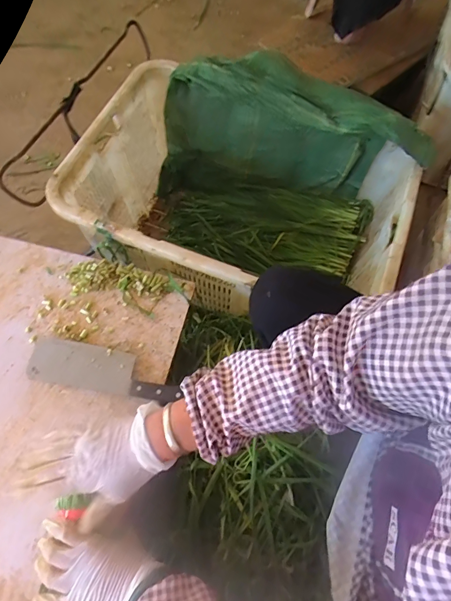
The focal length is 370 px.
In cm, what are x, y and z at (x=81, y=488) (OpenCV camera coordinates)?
(-16.2, 21.3, 42.0)

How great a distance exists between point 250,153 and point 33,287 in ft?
1.896

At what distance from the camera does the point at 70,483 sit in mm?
421

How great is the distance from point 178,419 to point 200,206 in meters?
0.708

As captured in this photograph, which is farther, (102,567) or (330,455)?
(330,455)

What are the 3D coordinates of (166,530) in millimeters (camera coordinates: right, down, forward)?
(-94, 365, 590)

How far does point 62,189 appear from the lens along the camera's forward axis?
0.710m

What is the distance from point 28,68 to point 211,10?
2.100ft

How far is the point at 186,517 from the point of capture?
0.575 meters

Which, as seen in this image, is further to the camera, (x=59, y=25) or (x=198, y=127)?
(x=59, y=25)

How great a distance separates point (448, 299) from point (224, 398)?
0.229 metres

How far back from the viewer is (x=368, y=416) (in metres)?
0.335

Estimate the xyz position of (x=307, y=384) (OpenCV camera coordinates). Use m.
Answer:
(0.080, 0.082, 0.363)

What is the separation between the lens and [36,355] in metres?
0.613

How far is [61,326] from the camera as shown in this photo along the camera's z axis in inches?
25.04

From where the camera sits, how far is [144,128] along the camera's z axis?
2.950ft

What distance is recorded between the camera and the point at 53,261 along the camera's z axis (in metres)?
0.684

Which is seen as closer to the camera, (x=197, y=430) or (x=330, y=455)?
(x=197, y=430)

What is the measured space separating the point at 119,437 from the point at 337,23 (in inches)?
39.29

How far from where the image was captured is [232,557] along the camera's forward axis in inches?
21.57

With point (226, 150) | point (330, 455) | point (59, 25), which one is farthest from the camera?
point (59, 25)

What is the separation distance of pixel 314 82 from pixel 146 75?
0.356m

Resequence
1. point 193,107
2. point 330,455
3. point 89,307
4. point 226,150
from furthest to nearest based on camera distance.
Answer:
point 226,150 > point 193,107 > point 89,307 > point 330,455
